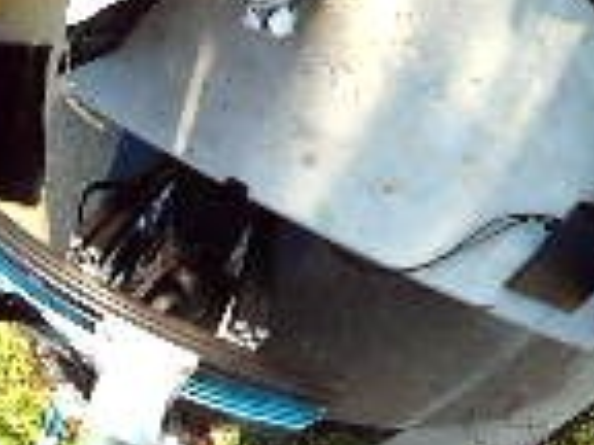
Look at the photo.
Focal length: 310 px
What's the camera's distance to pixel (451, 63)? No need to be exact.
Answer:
It's roughly 36 cm from the lens.
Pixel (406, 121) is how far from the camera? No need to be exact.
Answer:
I'd estimate 41 cm.
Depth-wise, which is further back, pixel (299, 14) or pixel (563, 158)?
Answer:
Pixel (563, 158) sits farther back.
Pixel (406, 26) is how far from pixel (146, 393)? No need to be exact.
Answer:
Somewhere around 61 cm.
